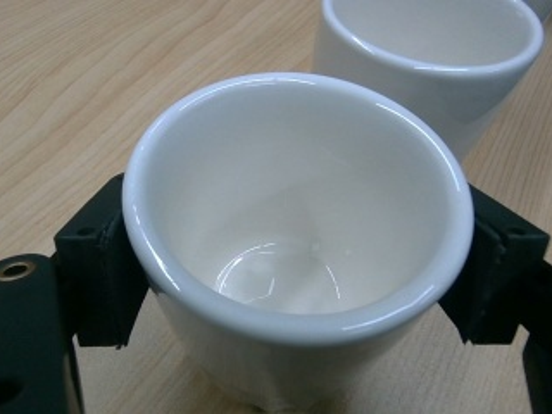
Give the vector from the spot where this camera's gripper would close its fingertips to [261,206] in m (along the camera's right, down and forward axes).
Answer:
(-0.004, 0.004, 0.008)

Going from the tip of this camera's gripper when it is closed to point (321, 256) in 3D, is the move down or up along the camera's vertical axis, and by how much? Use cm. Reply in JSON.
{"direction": "down", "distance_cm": 2.1}

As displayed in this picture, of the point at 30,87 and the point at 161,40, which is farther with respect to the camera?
the point at 161,40

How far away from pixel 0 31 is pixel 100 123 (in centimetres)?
11.3

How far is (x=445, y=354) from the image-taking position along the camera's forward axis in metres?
0.124

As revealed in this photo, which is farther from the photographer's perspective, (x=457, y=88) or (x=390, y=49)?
(x=390, y=49)

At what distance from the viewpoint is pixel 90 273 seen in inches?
2.83

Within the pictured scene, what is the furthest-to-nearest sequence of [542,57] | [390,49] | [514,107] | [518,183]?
[542,57]
[514,107]
[518,183]
[390,49]

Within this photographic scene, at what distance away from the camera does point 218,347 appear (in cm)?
6.9

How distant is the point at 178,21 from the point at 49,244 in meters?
0.166

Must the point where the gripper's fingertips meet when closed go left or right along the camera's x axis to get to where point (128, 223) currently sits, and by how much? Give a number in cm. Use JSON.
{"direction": "left", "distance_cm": 2.8}

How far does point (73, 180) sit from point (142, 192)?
99 millimetres

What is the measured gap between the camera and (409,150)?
8.9 centimetres

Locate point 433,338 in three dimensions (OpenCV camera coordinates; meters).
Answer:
(0.052, 0.044, 0.127)

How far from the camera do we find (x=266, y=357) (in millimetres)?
65

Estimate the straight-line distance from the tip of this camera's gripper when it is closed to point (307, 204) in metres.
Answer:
0.013

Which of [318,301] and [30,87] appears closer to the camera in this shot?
[318,301]

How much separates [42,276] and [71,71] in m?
0.172

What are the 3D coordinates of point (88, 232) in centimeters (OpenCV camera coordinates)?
(-3.7, 0.5, 7.3)

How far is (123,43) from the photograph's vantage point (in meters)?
0.217

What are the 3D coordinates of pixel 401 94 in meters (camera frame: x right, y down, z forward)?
(0.032, -0.029, 0.096)

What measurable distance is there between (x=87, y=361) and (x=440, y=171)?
0.375 feet

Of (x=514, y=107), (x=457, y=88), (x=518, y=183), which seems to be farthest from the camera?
(x=514, y=107)

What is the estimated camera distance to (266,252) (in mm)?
127

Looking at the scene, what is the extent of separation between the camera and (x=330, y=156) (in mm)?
102

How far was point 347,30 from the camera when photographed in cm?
10.2

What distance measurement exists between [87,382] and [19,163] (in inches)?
4.07
